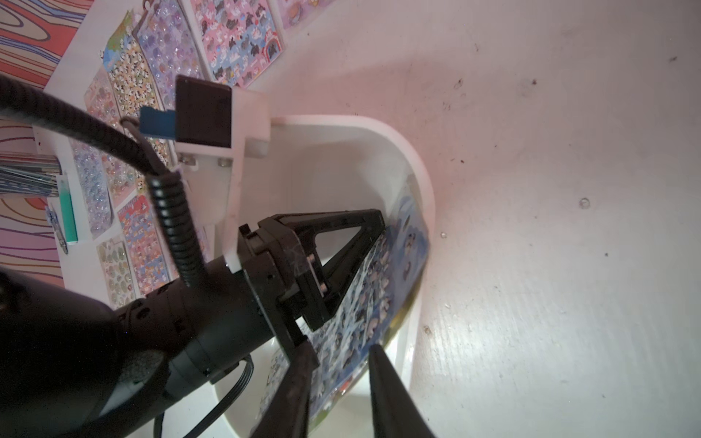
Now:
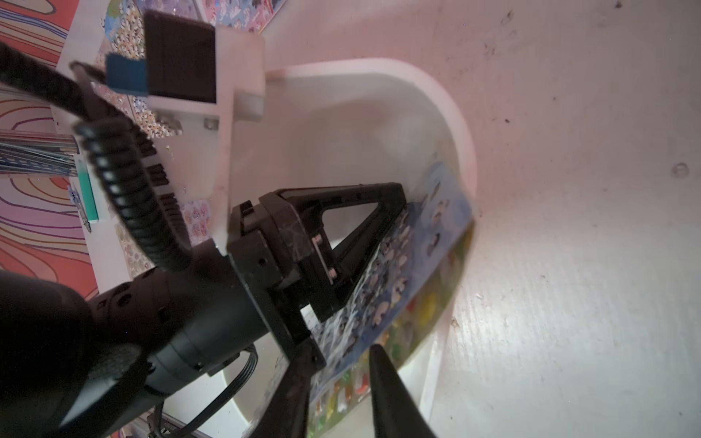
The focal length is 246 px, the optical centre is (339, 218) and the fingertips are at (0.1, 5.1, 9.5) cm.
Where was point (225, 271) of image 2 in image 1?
[233, 286]
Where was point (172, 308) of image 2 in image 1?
[186, 320]
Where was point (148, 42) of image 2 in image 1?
[177, 100]
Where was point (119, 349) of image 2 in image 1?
[142, 355]
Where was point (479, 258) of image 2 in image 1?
[445, 274]
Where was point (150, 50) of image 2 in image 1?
[179, 106]
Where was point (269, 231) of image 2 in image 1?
[276, 252]
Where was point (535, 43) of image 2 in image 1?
[480, 104]
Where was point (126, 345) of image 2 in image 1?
[148, 351]
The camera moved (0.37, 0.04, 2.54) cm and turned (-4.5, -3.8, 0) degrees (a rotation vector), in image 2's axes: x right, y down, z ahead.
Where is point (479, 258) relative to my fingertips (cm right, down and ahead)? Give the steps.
In image 1: (445, 274)
Lens distortion: small, but non-square pixels can throw off triangulation
Depth ≈ 15.5 cm
Right of the camera = (x − centre x) × depth ÷ focal length = (479 − 339) × 15.5 ÷ 246 = 8.8 cm
Down from the camera = (y − centre y) × depth ÷ focal length = (258 − 218) × 15.5 ÷ 246 = 2.5 cm
From the fingertips = (right, down, depth) − fingertips = (8.8, 2.5, 15.5) − (0.1, 5.1, 9.5) = (8.7, -2.6, 6.0) cm
Would the fingertips close on that exact spot? no
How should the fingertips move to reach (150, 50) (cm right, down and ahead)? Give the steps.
In image 1: (179, 106)
Lens distortion: small
With the camera's turn undone = (179, 106) rotated by (4.5, 3.8, 0) degrees = (196, 87)
Disparity in x = 196 − 150 = 46 px
Pixels from centre = 196 − 339 = -143 px
Depth = (focal length × move right − pixels from centre × move ahead) ÷ disparity = (246 × 0.37 − (-143) × 2.54) ÷ 46 = (91.02 − (-363.22)) ÷ 46 = 454.24 ÷ 46 = 9.9 cm
Right of the camera ≈ -7.6 cm
Down from the camera ≈ -6.3 cm
From the fingertips = (right, down, depth) − fingertips = (-7.6, -6.3, 9.9) − (0.1, 5.1, 9.5) = (-7.7, -11.4, 0.4) cm
Would the fingertips close on that exact spot? no
